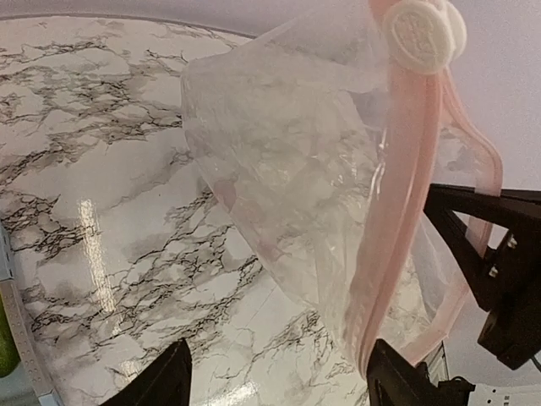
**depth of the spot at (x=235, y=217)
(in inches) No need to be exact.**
13

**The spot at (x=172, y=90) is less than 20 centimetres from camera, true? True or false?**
false

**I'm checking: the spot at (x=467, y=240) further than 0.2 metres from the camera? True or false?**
false

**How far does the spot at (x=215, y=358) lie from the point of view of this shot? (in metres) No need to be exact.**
0.27

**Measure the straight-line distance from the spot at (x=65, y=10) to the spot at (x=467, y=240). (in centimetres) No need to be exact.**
54

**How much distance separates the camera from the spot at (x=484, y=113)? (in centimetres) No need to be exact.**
44

